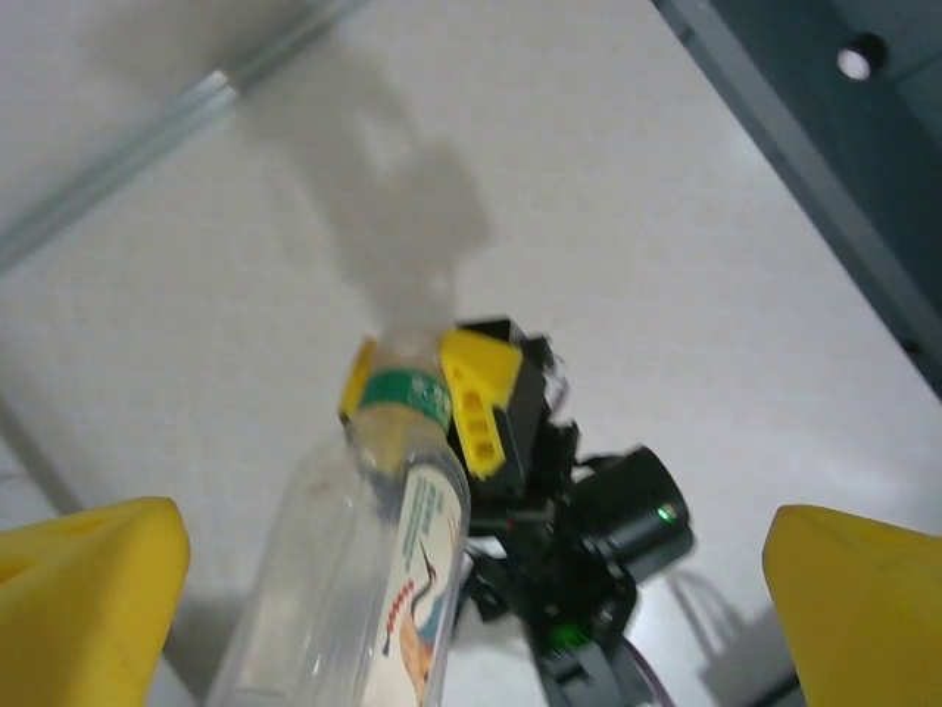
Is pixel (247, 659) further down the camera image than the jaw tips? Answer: yes
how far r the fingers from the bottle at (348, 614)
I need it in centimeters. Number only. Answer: 9.8
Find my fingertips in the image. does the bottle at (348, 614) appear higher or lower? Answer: lower
